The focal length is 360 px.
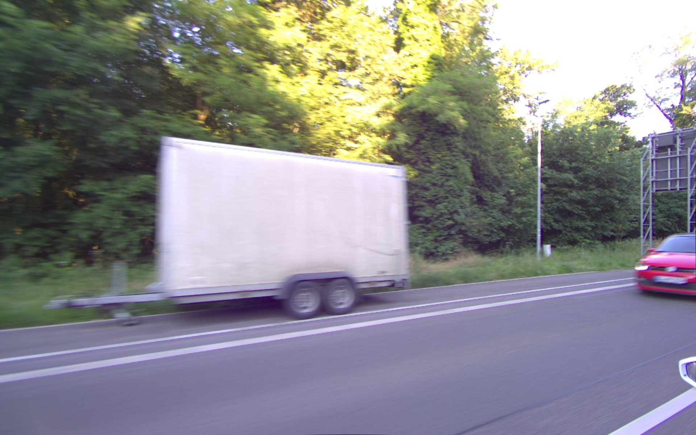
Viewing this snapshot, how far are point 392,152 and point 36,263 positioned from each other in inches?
616

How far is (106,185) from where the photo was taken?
11140 millimetres

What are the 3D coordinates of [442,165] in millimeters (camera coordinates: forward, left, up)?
(17223, -4448, 2515)

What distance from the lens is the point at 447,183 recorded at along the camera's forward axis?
16.8 m

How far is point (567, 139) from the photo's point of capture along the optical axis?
79.7 ft

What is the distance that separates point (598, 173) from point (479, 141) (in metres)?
9.17

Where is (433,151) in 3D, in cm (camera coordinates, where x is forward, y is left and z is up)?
(1717, -399, 317)

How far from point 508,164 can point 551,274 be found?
34.6 ft

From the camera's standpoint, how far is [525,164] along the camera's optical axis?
23.5 meters

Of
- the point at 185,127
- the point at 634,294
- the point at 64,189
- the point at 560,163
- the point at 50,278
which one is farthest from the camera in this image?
the point at 560,163

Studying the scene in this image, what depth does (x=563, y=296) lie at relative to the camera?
26.0 ft

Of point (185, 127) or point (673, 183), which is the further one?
point (673, 183)

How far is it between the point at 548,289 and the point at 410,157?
10.6m

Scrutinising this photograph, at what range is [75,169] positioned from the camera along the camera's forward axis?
39.2 ft

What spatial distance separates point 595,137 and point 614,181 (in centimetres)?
299

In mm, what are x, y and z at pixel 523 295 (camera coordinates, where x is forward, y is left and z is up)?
(8009, -3883, -1636)

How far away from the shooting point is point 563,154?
970 inches

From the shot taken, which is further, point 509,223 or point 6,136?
point 509,223

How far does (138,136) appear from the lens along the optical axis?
11.0 meters

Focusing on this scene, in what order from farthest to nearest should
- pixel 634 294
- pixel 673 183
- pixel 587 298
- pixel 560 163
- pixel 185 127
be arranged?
pixel 560 163
pixel 673 183
pixel 185 127
pixel 634 294
pixel 587 298

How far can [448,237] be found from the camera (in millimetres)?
17775

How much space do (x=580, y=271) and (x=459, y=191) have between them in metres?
6.01
